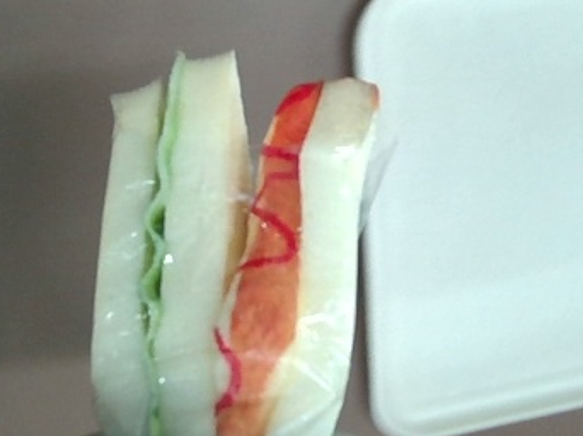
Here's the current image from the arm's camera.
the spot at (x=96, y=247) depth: 31.7 centimetres
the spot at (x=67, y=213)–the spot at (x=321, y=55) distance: 13.9 centimetres
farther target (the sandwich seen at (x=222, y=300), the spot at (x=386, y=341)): the spot at (x=386, y=341)
